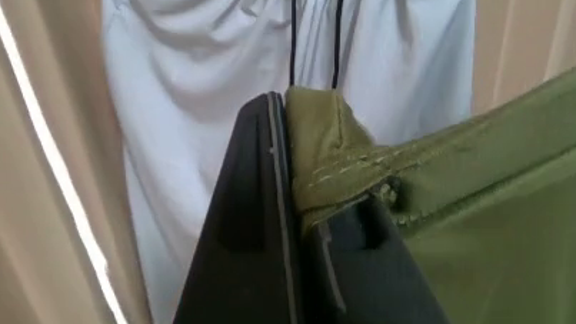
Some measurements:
<question>How much distance separates the camera from the spot at pixel <123, 24>? Round it. Say it as you would aloud.</question>
<answer>Fifty-one centimetres</answer>
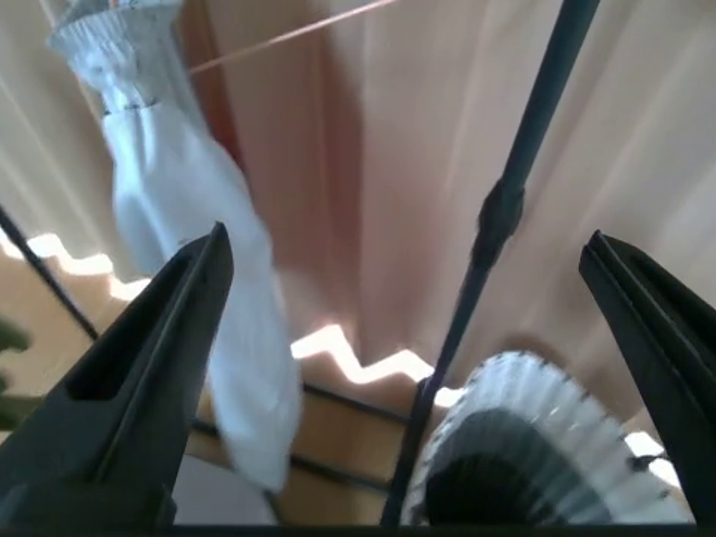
<question>How much distance separates the camera from the spot at pixel <600, 509>? Round it. Say it as you would aloud.</question>
<answer>Seventy-two centimetres</answer>
